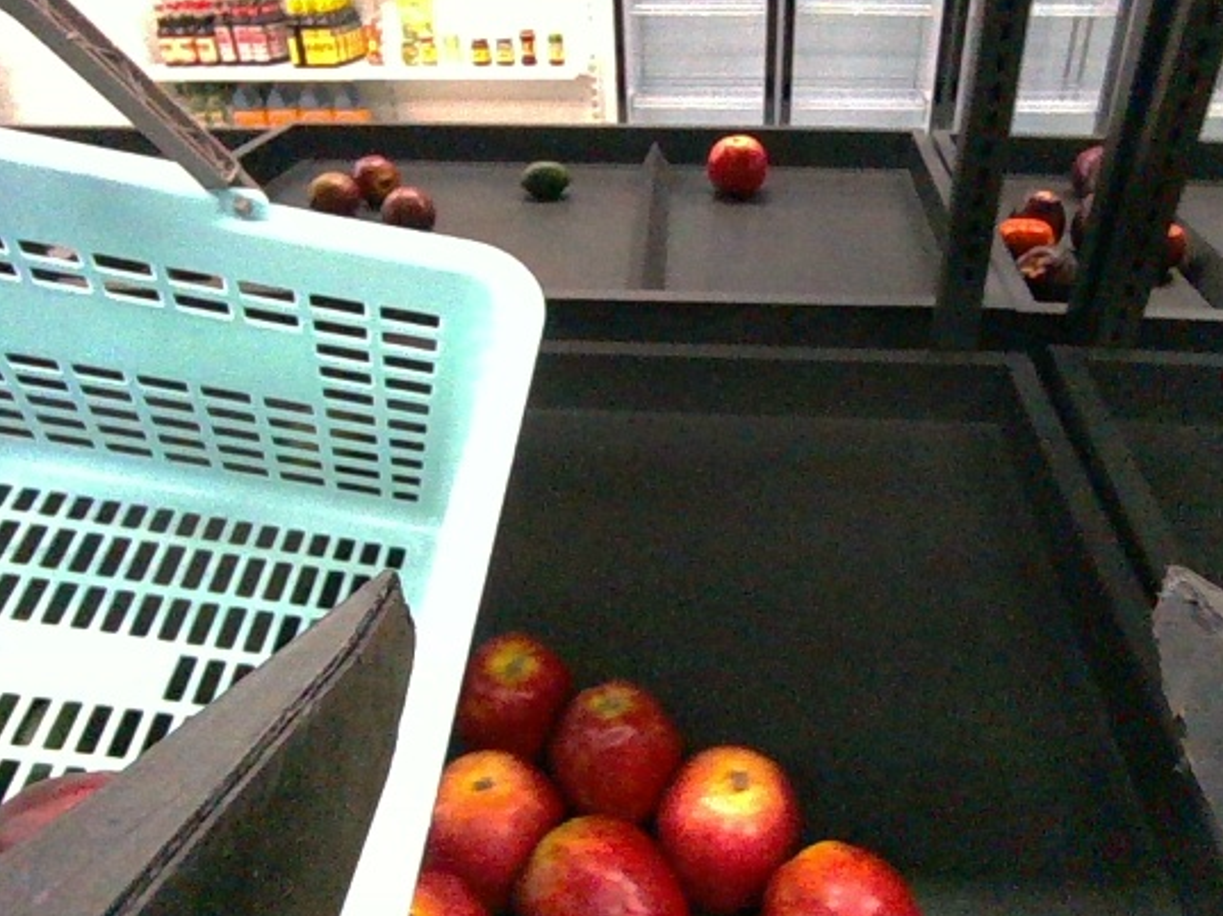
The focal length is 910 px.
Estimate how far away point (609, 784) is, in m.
0.499
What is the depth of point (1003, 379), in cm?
92.5
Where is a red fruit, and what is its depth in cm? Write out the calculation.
Location: (729, 812)
Endpoints: (668, 789), (780, 863)
Size in the image = sqrt((780 - 668)^2 + (863 - 789)^2) = 134 px
True size ≈ 6.9 cm
Distance = focal length * true size / size in the image = 910 * 6.9 / 134 = 46.9 cm
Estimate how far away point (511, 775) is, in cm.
48.6
